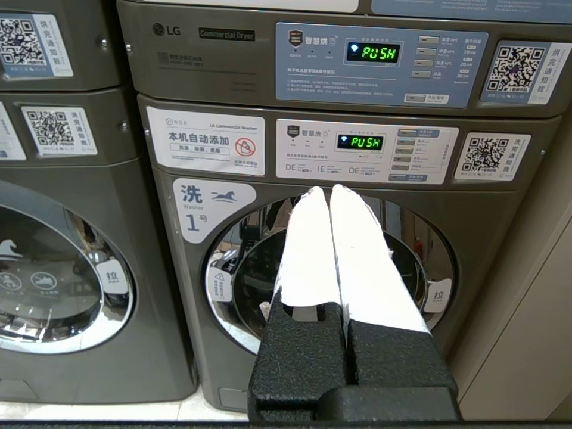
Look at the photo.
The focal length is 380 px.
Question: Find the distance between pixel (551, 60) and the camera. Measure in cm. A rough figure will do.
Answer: 51

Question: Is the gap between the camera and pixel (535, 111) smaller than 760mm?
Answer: yep

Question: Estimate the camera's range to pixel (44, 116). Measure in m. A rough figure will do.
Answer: 0.63

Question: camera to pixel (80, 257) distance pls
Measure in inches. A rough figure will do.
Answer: 33

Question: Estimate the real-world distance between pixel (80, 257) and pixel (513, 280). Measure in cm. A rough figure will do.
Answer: 92

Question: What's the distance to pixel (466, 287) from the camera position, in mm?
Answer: 820

